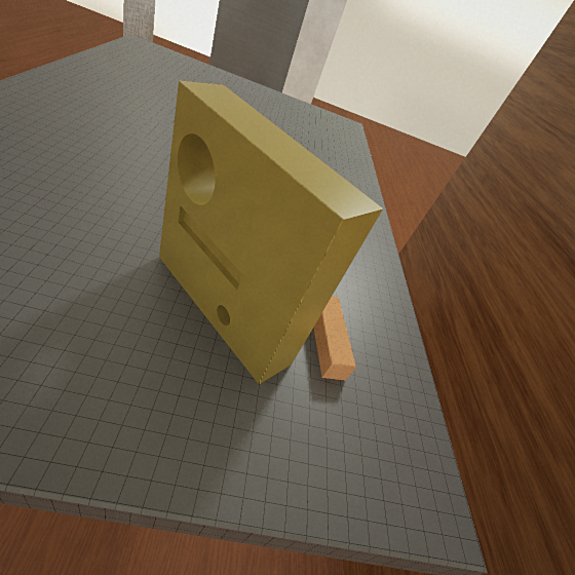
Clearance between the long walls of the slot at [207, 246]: 1.6 cm
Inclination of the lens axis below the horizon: 40 degrees
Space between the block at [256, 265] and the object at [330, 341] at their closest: 2.6 cm
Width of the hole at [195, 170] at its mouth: 4.9 cm
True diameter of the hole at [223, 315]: 1.8 cm
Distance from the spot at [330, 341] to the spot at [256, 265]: 10.8 cm
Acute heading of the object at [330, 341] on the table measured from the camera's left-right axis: 85 degrees
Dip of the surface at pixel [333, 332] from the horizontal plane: 0 degrees
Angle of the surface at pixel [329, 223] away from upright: 0 degrees
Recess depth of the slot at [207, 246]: 0.6 cm
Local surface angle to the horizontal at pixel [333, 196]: 0 degrees
